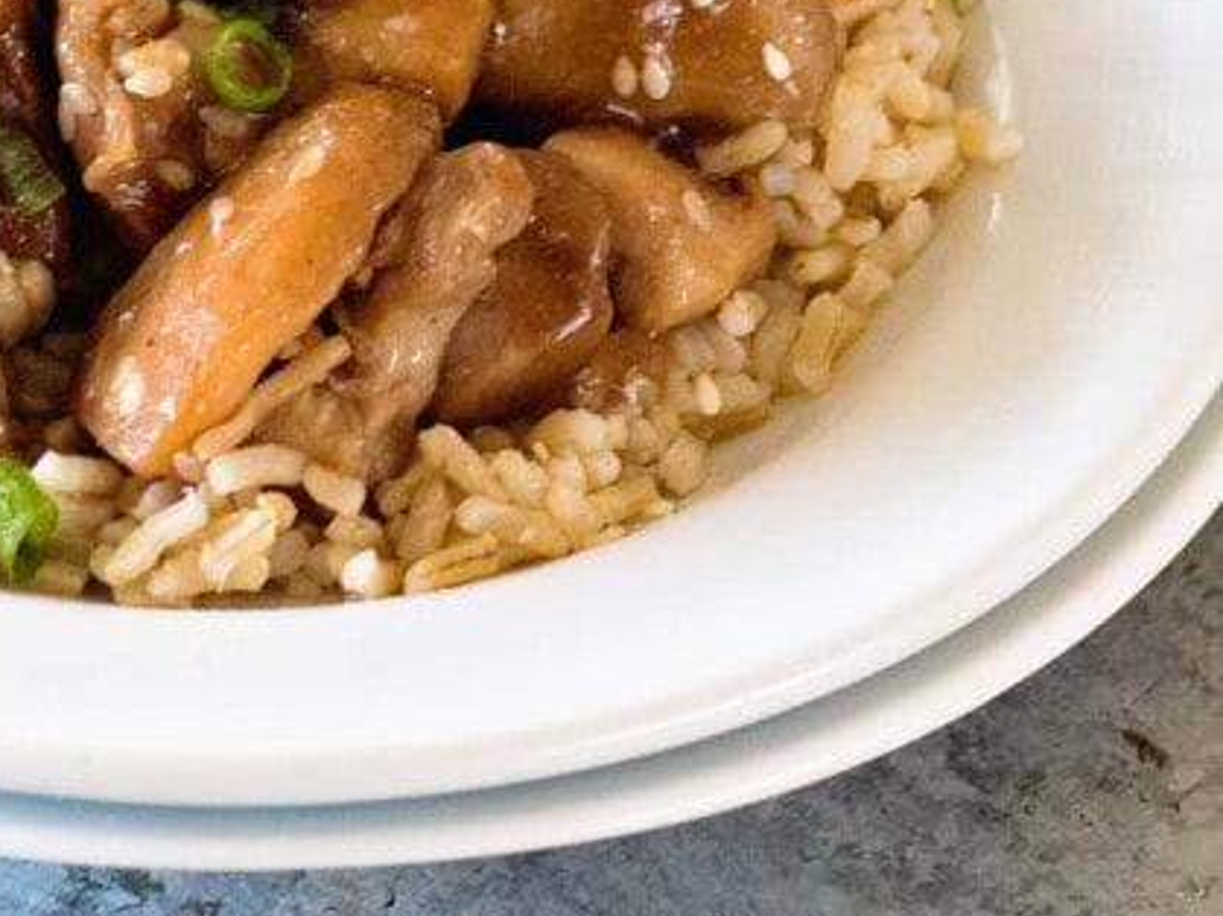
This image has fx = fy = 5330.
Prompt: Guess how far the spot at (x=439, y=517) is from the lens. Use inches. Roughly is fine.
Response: 22in

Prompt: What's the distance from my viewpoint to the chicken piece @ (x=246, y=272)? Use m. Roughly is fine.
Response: 0.56m

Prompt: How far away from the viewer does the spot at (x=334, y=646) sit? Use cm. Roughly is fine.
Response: 54cm

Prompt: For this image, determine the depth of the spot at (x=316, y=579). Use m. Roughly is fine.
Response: 0.56m

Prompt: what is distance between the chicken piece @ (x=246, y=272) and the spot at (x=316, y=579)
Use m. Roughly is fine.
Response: 0.03m

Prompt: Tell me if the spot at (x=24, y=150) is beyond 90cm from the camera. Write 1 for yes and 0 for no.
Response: 0

